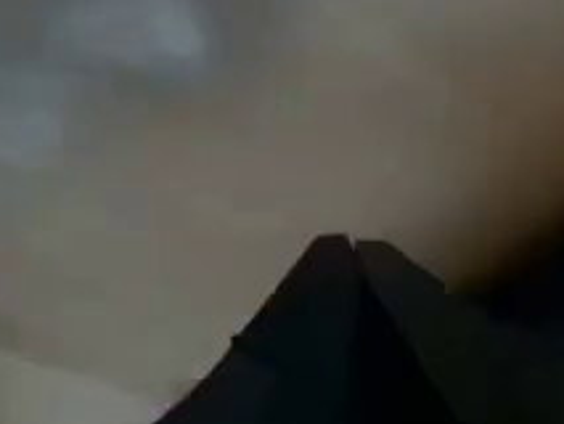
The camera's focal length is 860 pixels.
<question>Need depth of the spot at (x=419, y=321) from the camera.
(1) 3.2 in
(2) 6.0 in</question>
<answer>1</answer>
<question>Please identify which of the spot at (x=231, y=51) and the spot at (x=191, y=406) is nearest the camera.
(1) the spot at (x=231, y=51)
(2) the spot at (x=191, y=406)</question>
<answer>2</answer>
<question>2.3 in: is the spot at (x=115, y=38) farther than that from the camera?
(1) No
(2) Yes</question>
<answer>2</answer>
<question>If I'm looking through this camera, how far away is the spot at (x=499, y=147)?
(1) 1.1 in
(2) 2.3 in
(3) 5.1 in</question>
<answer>3</answer>
